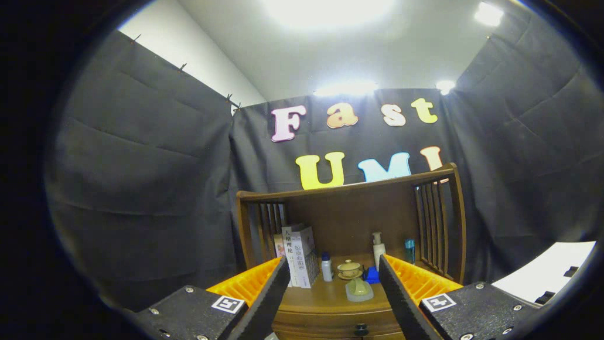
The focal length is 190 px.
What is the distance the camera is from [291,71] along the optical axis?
9.132 feet

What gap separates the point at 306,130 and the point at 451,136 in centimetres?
118.1

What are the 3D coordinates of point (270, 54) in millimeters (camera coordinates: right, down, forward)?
(-566, -2007, 2396)

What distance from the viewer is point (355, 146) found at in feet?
4.436

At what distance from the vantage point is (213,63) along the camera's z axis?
191.3 centimetres

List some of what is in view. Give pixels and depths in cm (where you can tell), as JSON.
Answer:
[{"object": "teal bottle", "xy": [409, 251], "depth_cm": 53.8}, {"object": "wooden cabinet", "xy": [335, 332]}, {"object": "blue block", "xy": [372, 275], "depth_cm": 54.3}, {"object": "dark knob", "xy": [361, 329]}, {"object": "small white bottle", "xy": [327, 267], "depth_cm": 58.1}, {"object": "pump bottle", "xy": [378, 249], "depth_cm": 58.4}]

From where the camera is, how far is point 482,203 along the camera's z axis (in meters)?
0.795

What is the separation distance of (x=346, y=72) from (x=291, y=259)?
3089mm

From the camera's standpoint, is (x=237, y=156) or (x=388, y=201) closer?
(x=388, y=201)

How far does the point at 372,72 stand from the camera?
2565mm

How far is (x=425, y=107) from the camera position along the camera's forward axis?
1.351 m

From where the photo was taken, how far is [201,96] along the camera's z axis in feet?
4.172

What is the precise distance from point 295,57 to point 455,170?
2.942 metres

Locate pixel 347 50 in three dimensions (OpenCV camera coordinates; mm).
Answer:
(570, -2003, 2221)

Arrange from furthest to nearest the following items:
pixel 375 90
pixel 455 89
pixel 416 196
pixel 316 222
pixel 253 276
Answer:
pixel 375 90 > pixel 455 89 > pixel 316 222 > pixel 416 196 > pixel 253 276

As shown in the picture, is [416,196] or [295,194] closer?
[295,194]

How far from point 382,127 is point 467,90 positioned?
80.5cm

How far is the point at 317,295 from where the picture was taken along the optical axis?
48.4 cm
